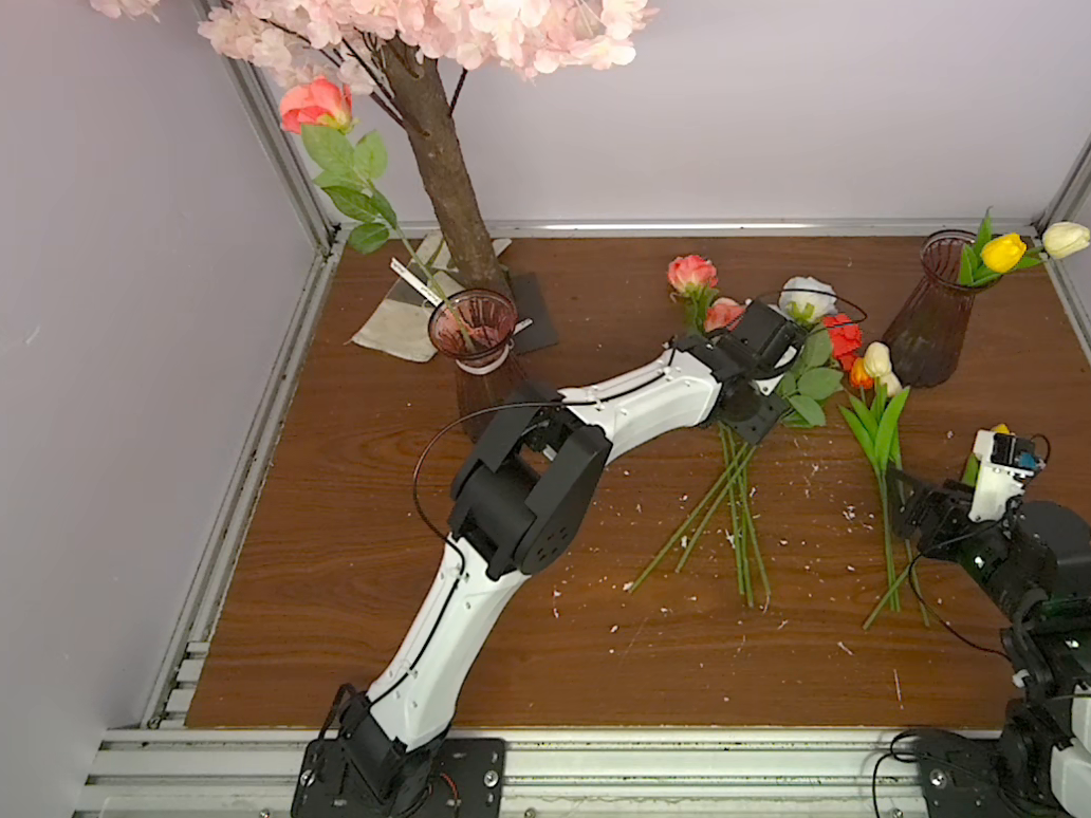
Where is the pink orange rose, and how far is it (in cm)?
(348, 165), 78.7 cm
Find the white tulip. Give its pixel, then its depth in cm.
(1064, 239), 82.2 cm
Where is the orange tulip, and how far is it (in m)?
(860, 372), 1.017 m
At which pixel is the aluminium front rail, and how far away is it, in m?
(807, 782), 0.760 m
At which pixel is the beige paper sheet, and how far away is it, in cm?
(392, 327), 112.8 cm
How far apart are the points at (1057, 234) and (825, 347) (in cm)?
32.4
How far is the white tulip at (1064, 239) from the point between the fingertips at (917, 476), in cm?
30.2
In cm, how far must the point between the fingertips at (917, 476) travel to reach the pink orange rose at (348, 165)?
69.9
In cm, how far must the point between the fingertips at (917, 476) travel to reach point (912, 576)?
11.8
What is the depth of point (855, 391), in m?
1.023
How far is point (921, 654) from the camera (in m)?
0.830
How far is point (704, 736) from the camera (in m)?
0.779
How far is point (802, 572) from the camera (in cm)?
88.3
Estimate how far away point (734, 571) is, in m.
0.881
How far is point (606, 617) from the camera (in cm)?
85.6
